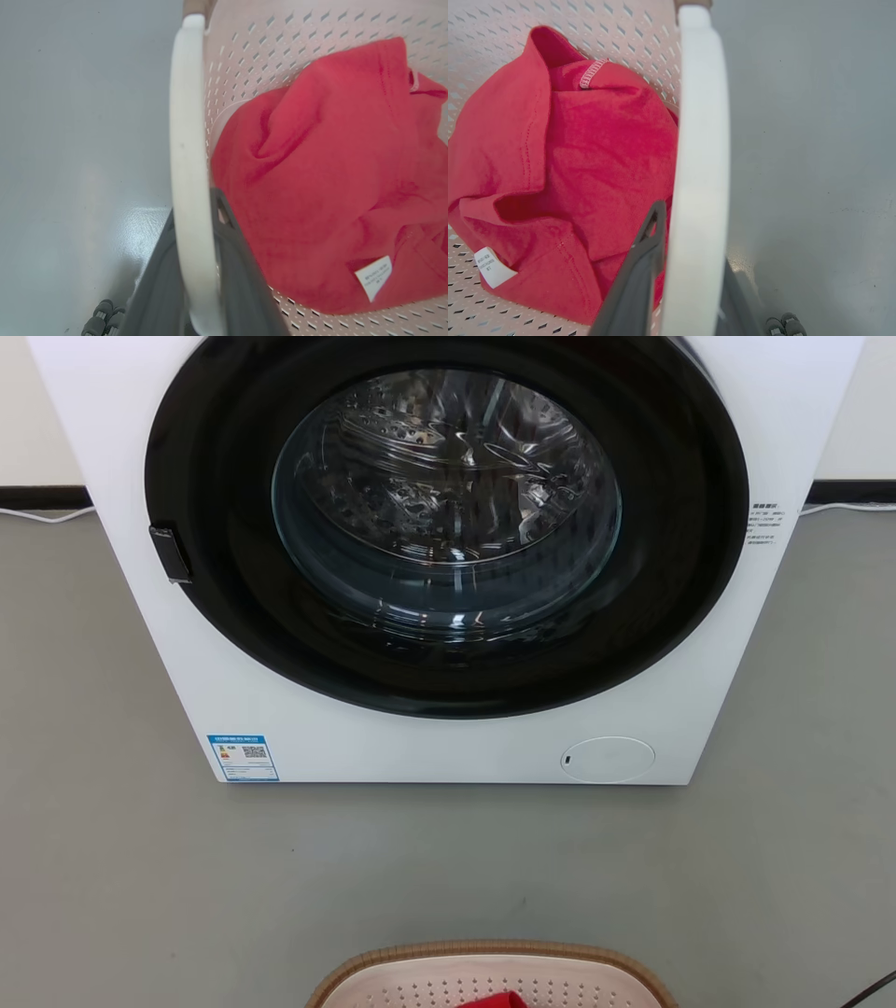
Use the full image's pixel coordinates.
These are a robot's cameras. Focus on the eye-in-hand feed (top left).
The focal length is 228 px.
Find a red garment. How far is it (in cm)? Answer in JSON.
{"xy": [341, 177], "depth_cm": 13.5}
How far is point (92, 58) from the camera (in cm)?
32.7
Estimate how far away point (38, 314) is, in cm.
28.7
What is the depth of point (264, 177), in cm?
14.4
